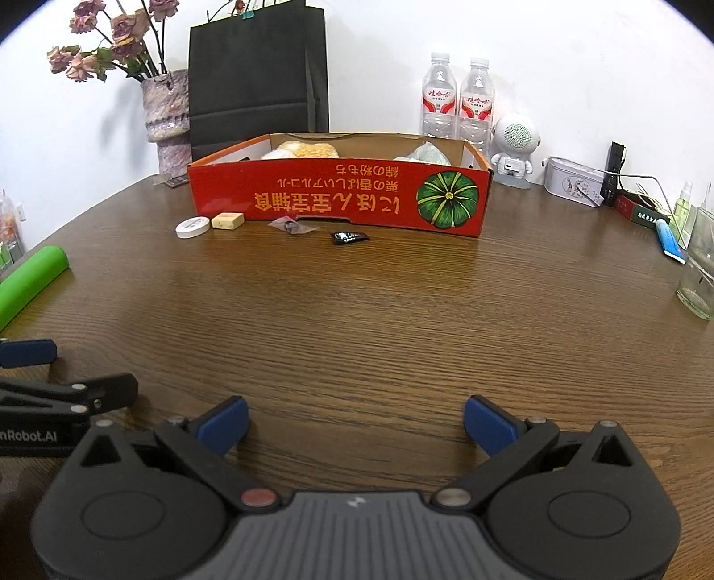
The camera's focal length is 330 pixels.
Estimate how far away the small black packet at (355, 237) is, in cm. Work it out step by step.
Actual size ≈ 3.6 cm
Edges: (331, 239), (369, 236)
Apparent size = √((369 - 331)² + (239 - 236)²) = 38 px
Distance from the camera = focal length × actual size / apparent size = 330 × 3.6 / 38 = 31.3 cm
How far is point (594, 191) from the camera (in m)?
0.449
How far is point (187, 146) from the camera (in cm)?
55.3
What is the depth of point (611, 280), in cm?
26.0
